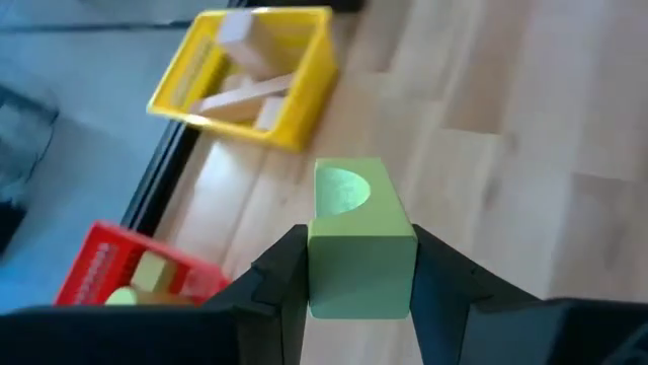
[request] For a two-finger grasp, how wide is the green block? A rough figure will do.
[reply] About 3 centimetres
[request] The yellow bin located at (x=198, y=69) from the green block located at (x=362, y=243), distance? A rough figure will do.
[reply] About 31 centimetres
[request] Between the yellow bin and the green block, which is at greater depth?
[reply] The yellow bin
